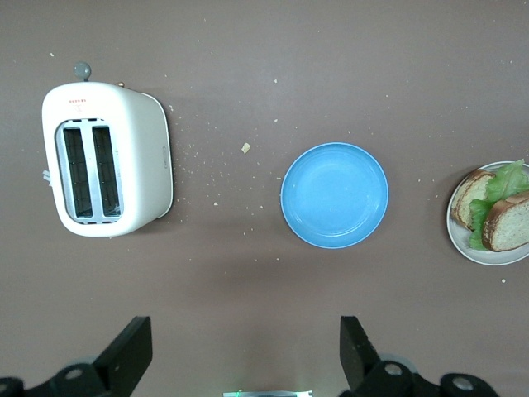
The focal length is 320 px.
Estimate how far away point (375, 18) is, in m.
0.553
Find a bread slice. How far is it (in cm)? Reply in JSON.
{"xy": [506, 227], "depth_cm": 53.5}
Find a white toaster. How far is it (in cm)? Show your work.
Pixel: (105, 130)
Endpoints: (100, 82), (117, 235)
Size in pixels = sqrt((117 - 100)^2 + (235 - 82)^2) = 154 px
Physical size: about 21.3 cm
Depth = focal length * physical size / size in pixels = 320 * 21.3 / 154 = 44.3 cm
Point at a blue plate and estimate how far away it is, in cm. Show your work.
Pixel: (335, 193)
Endpoints: (281, 195), (388, 195)
Size in pixels = 388 - 281 = 107 px
Physical size: about 19.7 cm
Depth = focal length * physical size / size in pixels = 320 * 19.7 / 107 = 58.9 cm
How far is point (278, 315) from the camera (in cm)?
66.1
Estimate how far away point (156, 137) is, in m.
0.529
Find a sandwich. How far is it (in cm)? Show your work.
Pixel: (491, 200)
Endpoints: (489, 171), (489, 250)
Size in pixels = 250 - 171 = 79 px
Physical size: about 13.8 cm
Depth = focal length * physical size / size in pixels = 320 * 13.8 / 79 = 55.9 cm
